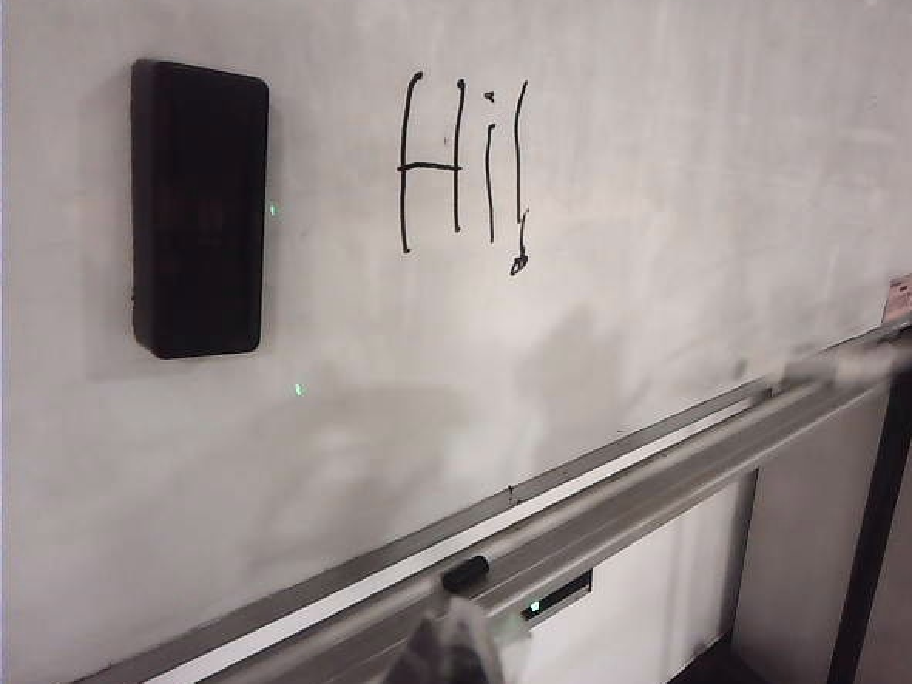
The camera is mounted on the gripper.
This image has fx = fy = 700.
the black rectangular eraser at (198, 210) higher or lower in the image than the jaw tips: higher
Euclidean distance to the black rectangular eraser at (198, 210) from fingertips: 10.4 inches
